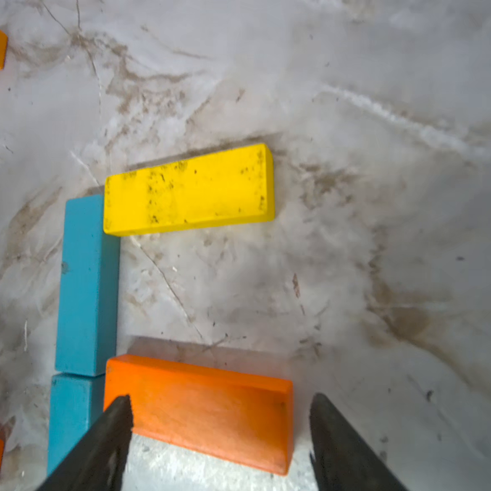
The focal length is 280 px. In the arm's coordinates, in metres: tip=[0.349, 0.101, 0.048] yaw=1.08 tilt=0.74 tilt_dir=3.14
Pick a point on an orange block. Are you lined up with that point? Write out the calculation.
Orange block: pixel (198, 406)
Going straight down, the gripper lands at: (240, 396)
Gap right in the image ≈ -0.019 m
Gap up in the image ≈ -0.005 m
Image right, in the arm's axes = (cos(yaw), sin(yaw)) = (cos(1.08), sin(1.08)) = (0.471, 0.882)
Image up, in the arm's axes = (-sin(yaw), cos(yaw)) = (-0.882, 0.471)
Move = gap right · image right + gap up · image up = -0.019 · (0.471, 0.882) + (-0.005) · (-0.882, 0.471) = (-0.005, -0.019) m
Goal = tip + move = (0.349, 0.101) + (-0.005, -0.019) = (0.344, 0.082) m
Distance to move = √((-0.005)² + (-0.019)²) = 0.01965 m
Lined up (within 0.02 m)? 0.01965 < 0.02, so yes
